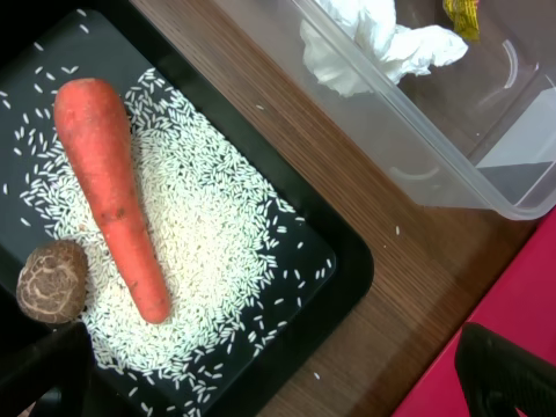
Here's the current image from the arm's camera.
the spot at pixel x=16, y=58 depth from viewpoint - 23.7 centimetres
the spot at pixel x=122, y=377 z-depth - 24.0 centimetres
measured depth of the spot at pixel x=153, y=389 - 24.3 centimetres
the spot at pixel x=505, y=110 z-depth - 29.5 centimetres
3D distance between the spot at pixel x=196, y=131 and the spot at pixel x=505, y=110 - 24.0 centimetres
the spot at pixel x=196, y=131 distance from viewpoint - 25.4 centimetres
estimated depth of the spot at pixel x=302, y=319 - 25.6 centimetres
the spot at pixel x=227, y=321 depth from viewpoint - 25.2 centimetres
